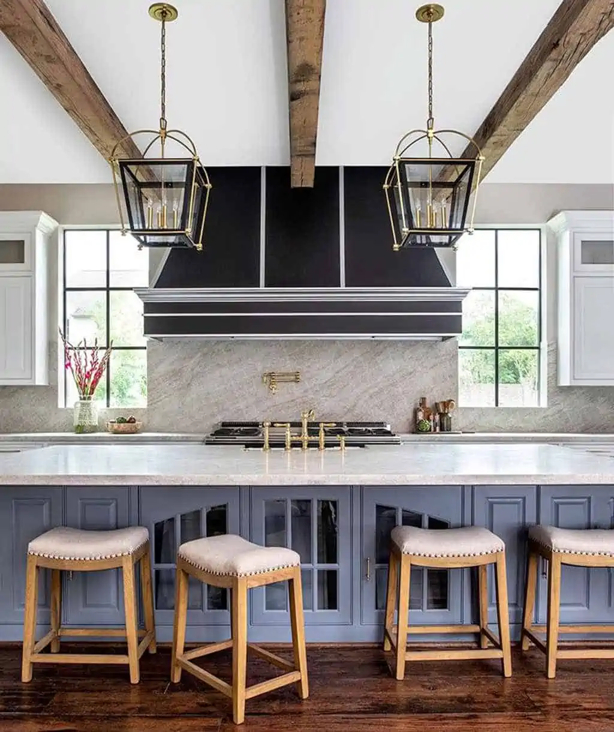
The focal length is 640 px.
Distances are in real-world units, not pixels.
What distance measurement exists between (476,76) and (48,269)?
381 cm

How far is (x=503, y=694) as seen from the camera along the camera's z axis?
8.03 ft

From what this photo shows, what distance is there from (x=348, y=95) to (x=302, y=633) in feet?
8.14

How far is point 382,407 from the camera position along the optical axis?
5.33 metres

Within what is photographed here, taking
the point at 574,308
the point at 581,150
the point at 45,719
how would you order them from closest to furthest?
the point at 45,719 < the point at 581,150 < the point at 574,308

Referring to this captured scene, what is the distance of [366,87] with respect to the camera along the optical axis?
3.10 meters

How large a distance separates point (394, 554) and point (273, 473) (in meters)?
0.63

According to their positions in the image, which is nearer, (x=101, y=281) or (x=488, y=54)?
(x=488, y=54)

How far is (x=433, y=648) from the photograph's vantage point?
111 inches

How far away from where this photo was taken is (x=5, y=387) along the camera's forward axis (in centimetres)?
534

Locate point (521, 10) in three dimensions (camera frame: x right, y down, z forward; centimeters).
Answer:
(84, -139, 251)

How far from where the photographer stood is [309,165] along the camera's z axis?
12.6ft

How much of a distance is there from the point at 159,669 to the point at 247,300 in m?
2.43

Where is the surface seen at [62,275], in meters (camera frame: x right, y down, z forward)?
(-2.08, -0.77, 5.45)

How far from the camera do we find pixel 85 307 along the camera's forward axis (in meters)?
5.51

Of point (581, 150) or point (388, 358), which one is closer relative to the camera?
point (581, 150)

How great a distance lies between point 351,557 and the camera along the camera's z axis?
287 centimetres

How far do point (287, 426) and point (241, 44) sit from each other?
1871mm

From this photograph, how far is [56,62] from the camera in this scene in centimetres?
260

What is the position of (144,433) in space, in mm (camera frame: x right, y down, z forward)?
(-1300, 541, 5141)

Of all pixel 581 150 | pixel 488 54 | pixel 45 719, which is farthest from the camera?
pixel 581 150

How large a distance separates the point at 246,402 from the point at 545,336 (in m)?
2.56

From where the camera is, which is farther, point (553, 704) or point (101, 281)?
point (101, 281)
